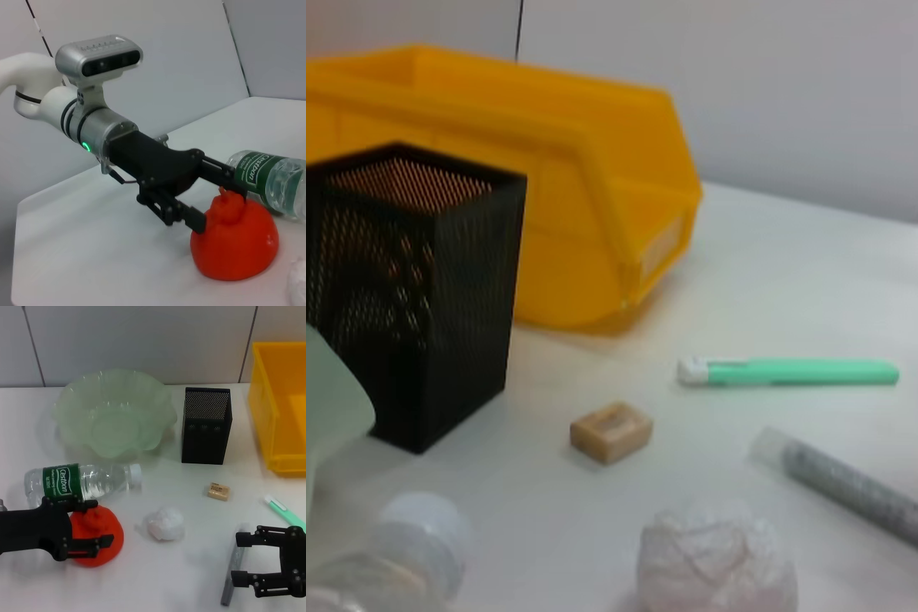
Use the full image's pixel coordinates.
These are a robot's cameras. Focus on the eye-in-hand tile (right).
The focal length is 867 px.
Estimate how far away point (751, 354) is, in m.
0.488
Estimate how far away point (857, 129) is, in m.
0.785
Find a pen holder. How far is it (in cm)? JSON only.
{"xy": [407, 294], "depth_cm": 33.9}
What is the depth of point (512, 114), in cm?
43.9
